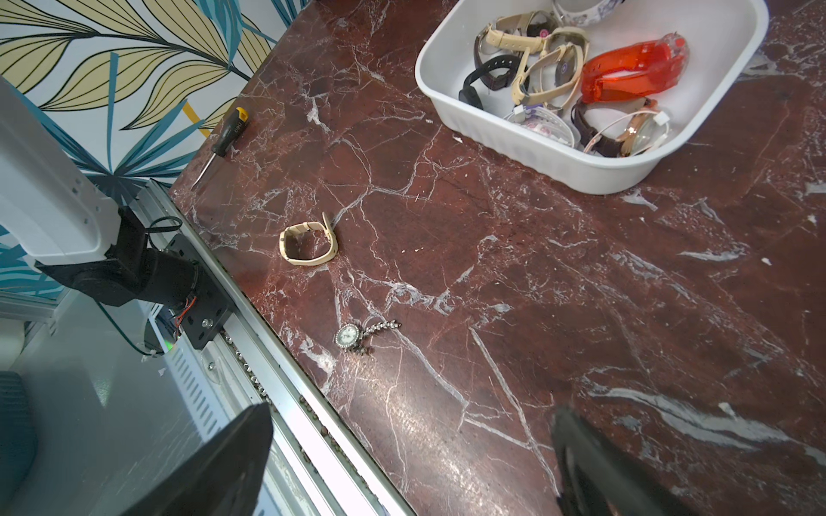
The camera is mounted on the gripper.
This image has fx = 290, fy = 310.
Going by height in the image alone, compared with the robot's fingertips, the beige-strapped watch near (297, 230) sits higher.
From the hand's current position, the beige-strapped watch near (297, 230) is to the left.
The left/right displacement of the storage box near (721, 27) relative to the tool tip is 0.24 meters to the right.
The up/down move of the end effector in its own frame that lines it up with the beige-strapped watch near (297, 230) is 0.05 meters down.
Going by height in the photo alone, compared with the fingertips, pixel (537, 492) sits lower.
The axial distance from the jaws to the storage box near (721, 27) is 0.20 meters.
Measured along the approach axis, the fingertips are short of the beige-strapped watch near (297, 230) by 0.28 meters.
